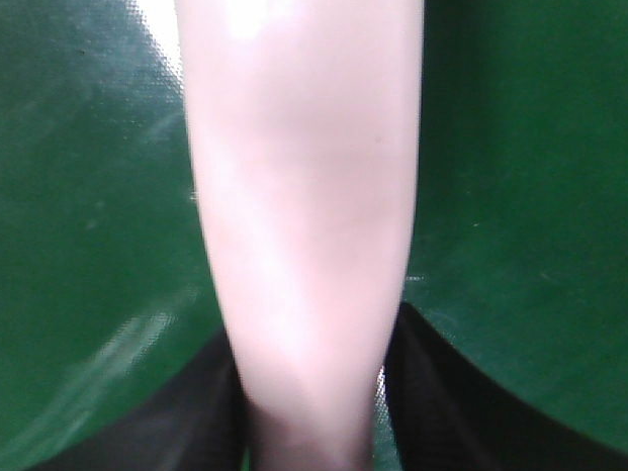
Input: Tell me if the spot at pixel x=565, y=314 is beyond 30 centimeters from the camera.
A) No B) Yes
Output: A
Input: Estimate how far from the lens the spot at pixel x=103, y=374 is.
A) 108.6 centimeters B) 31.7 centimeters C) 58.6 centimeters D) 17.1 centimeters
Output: D
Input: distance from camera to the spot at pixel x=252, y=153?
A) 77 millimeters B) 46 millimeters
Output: A
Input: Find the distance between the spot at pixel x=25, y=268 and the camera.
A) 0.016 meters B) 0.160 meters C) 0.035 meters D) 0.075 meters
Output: B
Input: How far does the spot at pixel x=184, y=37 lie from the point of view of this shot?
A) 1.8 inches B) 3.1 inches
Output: B
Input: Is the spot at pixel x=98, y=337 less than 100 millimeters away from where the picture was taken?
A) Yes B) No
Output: B
